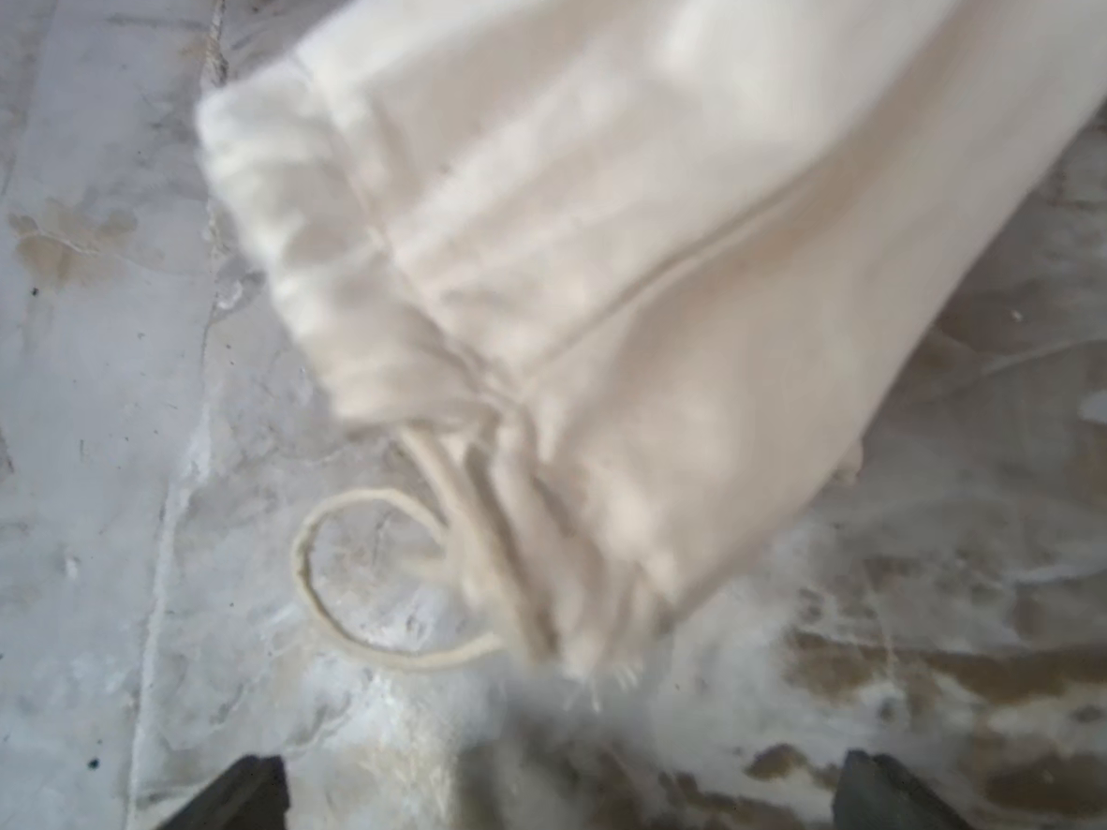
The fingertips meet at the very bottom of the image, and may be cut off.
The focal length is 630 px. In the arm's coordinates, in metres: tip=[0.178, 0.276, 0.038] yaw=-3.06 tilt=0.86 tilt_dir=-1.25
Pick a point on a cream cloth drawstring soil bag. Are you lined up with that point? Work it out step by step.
Cream cloth drawstring soil bag: pixel (616, 187)
Going straight down, the gripper lands at: (608, 767)
Error right in the image ≈ 0.019 m
Error up in the image ≈ 0.058 m
Image right, in the arm's axes = (cos(yaw), sin(yaw)) = (cos(-3.06), sin(-3.06)) = (-0.997, -0.082)
Image up, in the arm's axes = (-sin(yaw), cos(yaw)) = (0.082, -0.997)
Move = error right * image right + error up * image up = 0.019 * (-0.997, -0.082) + 0.058 * (0.082, -0.997) = (-0.014, -0.059) m
Goal = tip + move = (0.178, 0.276) + (-0.014, -0.059) = (0.164, 0.217) m
Length of the move = sqrt((-0.014)^2 + (-0.059)^2) = 0.061 m
Lined up (within 0.02 m)? 0.061 >= 0.02, so no
